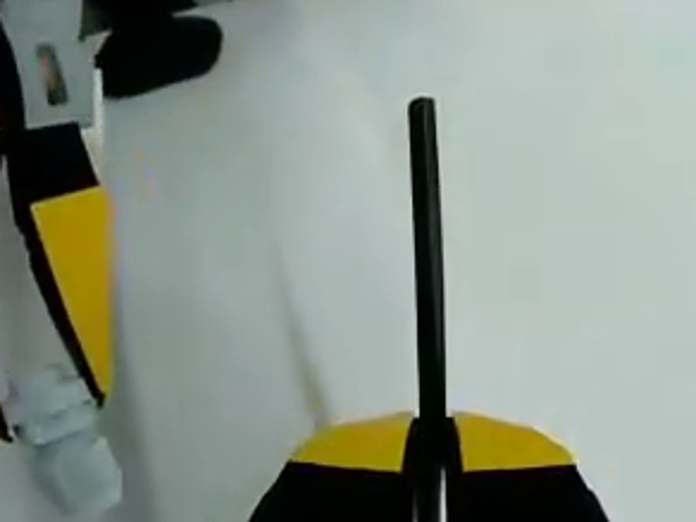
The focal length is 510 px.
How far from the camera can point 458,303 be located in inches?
8.89

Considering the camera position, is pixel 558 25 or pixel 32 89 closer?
pixel 32 89

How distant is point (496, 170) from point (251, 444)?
19.0cm

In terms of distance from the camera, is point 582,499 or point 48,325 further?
point 48,325

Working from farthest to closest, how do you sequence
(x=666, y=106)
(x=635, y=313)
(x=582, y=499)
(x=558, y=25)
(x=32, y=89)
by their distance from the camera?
1. (x=558, y=25)
2. (x=666, y=106)
3. (x=635, y=313)
4. (x=32, y=89)
5. (x=582, y=499)

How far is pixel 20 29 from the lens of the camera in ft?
0.391

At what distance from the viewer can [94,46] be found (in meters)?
0.344

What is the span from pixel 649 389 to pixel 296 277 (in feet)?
0.563

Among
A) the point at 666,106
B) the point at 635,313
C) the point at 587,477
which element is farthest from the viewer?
the point at 666,106

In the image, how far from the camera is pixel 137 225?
0.254 metres

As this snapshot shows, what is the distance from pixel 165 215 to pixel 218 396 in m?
0.104

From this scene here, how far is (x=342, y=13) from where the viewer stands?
1.172 ft

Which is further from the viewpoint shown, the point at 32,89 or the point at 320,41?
the point at 320,41

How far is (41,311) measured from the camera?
227mm

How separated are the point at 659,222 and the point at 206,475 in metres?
0.260

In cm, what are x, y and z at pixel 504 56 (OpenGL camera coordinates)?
(11.0, 14.5, -32.6)

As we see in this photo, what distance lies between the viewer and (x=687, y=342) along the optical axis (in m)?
0.206

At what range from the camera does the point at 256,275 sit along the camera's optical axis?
238 mm

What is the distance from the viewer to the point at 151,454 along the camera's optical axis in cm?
19.2

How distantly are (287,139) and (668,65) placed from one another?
306 mm

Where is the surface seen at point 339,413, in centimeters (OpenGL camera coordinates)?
(-0.5, -6.3, -20.2)

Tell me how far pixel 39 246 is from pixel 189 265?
5.48 inches

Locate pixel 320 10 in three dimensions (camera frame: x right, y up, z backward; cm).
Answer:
(-2.6, 19.4, -36.1)
